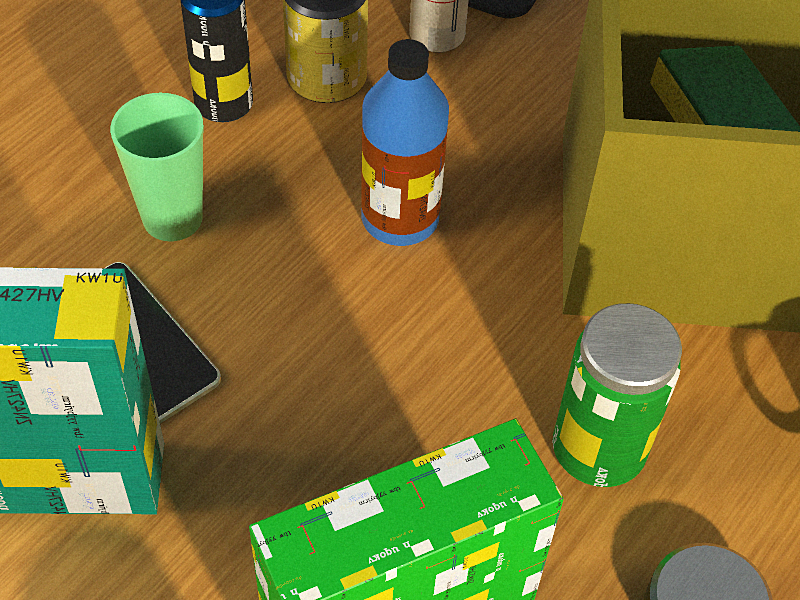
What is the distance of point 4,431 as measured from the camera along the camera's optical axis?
87.2cm

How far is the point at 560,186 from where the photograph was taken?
3.829 feet

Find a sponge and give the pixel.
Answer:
(718,89)

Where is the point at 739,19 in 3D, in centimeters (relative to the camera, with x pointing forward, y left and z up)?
(106.4, -27.1, 22.4)

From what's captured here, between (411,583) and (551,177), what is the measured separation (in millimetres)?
511

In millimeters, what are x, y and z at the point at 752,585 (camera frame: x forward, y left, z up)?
(919, -243, -197)

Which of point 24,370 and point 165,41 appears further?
point 165,41

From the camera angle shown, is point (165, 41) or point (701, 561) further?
point (165, 41)

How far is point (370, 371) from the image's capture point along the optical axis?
3.447 ft

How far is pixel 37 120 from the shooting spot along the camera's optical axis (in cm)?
119.2

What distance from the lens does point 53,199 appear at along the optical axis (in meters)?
1.141

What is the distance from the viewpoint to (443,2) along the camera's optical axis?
1.201m

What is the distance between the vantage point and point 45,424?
865 millimetres

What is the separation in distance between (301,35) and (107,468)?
432mm

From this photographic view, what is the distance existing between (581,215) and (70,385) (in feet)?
1.329

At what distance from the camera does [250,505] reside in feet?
3.217

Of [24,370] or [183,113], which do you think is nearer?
[24,370]

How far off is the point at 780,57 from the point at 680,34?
8.7cm

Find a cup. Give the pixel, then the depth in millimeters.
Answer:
(165, 178), 1040 millimeters
